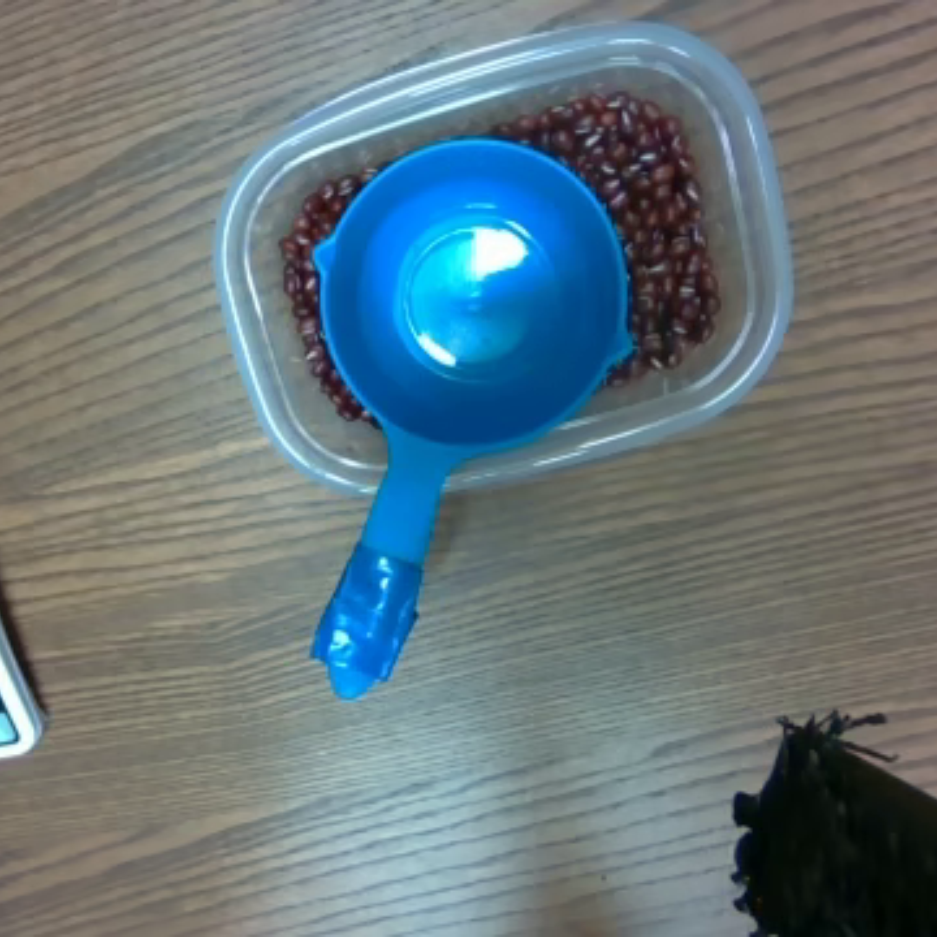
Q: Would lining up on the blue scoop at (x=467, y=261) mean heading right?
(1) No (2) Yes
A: (2) Yes
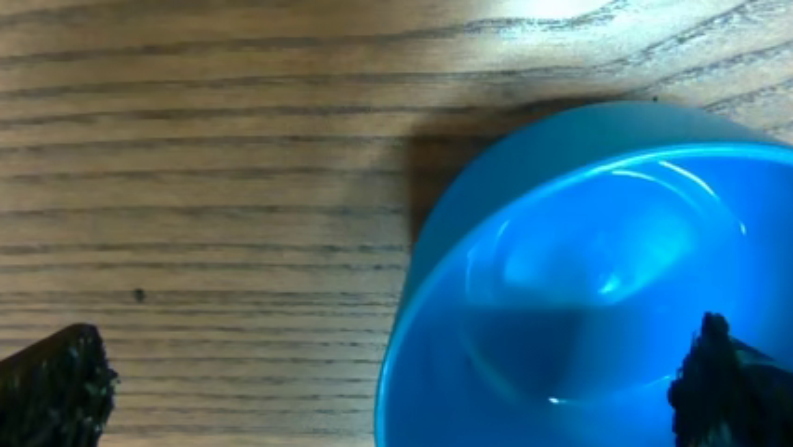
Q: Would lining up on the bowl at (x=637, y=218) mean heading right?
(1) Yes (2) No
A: (1) Yes
